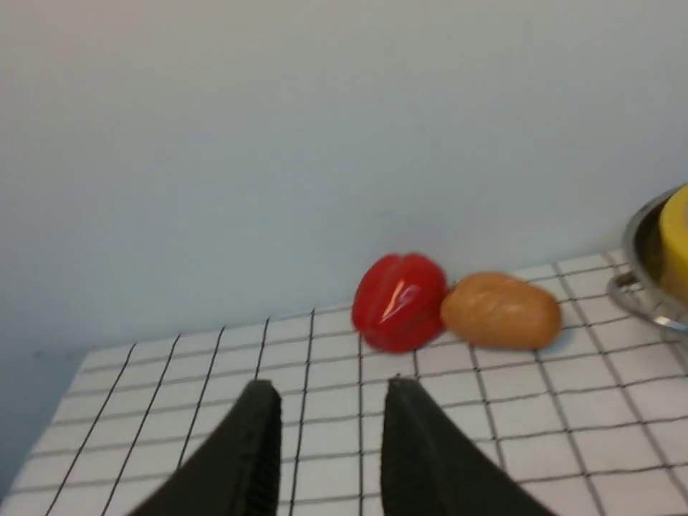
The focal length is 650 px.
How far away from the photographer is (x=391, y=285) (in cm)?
53.9

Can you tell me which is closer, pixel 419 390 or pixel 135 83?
pixel 419 390

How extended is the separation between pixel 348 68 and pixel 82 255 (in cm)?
30.8

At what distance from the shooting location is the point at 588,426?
0.44 m

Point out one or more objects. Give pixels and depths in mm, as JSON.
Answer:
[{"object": "pot", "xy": [681, 322], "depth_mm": 434}]

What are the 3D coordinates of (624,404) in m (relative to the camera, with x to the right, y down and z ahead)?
(0.192, 0.100, 0.451)

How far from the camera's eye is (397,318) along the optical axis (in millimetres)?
530

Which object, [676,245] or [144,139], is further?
[144,139]

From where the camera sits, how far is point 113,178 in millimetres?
579

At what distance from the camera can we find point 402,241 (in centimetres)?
61.9

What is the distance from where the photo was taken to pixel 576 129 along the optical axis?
576 mm

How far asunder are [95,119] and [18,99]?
6.5 centimetres

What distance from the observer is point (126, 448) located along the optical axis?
1.678 feet

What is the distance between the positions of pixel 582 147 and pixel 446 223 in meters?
0.13

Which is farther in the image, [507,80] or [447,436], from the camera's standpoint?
[507,80]

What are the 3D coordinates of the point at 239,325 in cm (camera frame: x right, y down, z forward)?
(-10.6, 6.8, 64.5)

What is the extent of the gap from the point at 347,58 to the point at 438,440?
48.8cm

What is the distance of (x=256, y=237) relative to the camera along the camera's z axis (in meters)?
0.61
